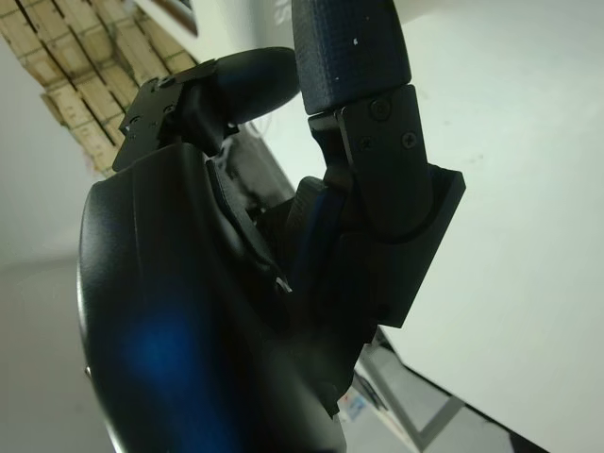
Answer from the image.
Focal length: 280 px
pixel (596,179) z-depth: 7.2 in.
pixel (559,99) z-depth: 7.0 in.
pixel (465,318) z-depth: 15.8 in.
